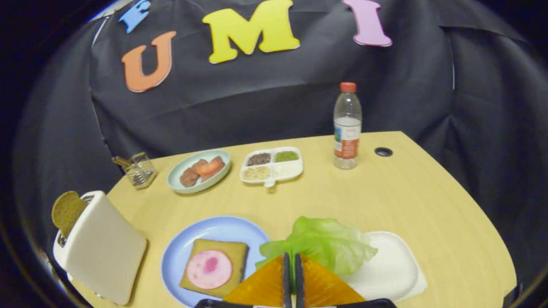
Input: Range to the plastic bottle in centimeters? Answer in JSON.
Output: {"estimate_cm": 39.1}
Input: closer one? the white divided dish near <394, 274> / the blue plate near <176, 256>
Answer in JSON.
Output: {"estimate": "white divided dish"}
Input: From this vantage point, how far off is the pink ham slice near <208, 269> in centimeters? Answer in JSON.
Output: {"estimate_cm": 22.4}
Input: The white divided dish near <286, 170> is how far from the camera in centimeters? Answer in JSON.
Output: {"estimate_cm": 46.8}
